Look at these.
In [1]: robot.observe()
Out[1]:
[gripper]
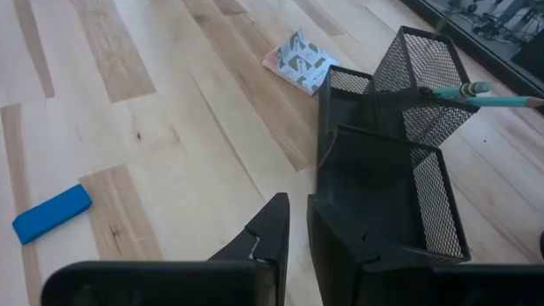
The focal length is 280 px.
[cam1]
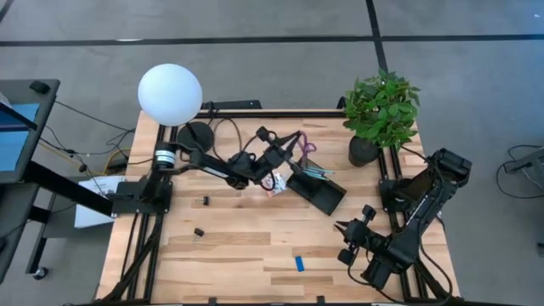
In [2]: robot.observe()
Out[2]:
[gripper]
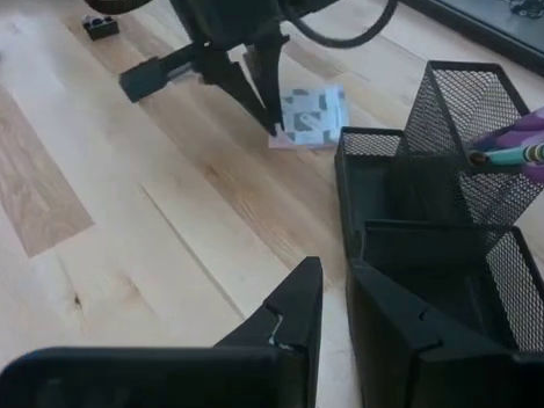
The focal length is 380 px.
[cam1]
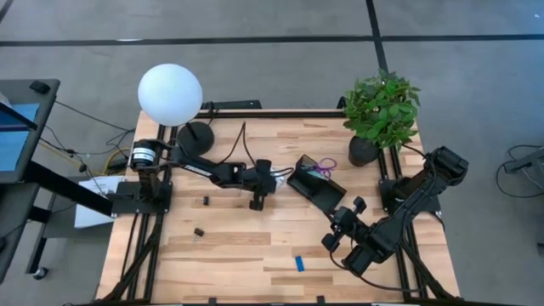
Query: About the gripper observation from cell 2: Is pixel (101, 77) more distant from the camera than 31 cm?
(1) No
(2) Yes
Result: (2) Yes
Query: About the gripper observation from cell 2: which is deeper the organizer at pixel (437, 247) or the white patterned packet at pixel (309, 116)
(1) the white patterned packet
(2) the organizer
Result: (1) the white patterned packet
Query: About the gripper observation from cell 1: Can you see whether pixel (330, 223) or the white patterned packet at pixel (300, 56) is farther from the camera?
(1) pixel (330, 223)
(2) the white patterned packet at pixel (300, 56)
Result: (2) the white patterned packet at pixel (300, 56)
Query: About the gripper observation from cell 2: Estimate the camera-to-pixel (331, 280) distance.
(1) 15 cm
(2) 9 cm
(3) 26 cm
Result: (3) 26 cm
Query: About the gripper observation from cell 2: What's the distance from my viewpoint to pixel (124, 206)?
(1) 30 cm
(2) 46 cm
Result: (1) 30 cm
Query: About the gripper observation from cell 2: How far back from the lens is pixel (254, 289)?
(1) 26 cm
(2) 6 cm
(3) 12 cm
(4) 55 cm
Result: (1) 26 cm
